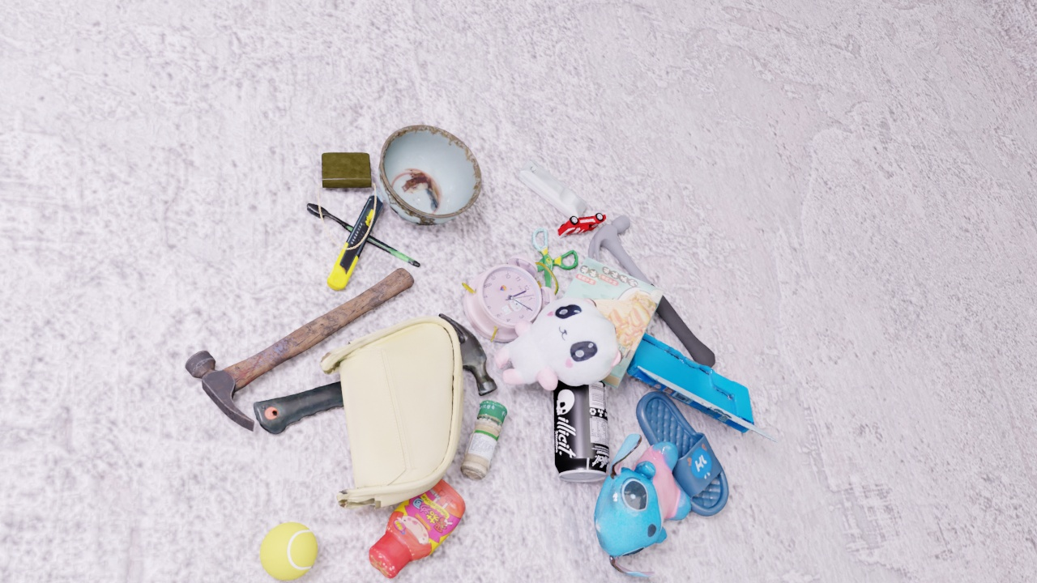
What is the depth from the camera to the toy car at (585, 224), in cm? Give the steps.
Opposite edges: (558, 228), (605, 220)
True size across the line of sight ≈ 8.2 cm
Apparent size = √((605 - 558)² + (228 - 220)²) = 48 px
Focal length ≈ 740 px
Depth = focal length × true size / apparent size = 740 × 8.2 / 48 = 126.4 cm
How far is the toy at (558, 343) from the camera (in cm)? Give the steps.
Opposite edges: (495, 354), (621, 353)
True size across the line of sight ≈ 18.1 cm
Apparent size = √((621 - 495)² + (354 - 353)²) = 126 px
Depth = focal length × true size / apparent size = 740 × 18.1 / 126 = 106.3 cm
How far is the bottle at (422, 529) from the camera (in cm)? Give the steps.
Opposite edges: (453, 488), (378, 570)
True size across the line of sight ≈ 14.2 cm
Apparent size = √((453 - 378)² + (570 - 488)²) = 111 px
Depth = focal length × true size / apparent size = 740 × 14.2 / 111 = 94.7 cm
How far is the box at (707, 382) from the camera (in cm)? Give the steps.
Opposite edges: (629, 365), (775, 440)
True size across the line of sight ≈ 26.7 cm
Apparent size = √((775 - 629)² + (440 - 365)²) = 164 px
Depth = focal length × true size / apparent size = 740 × 26.7 / 164 = 120.5 cm
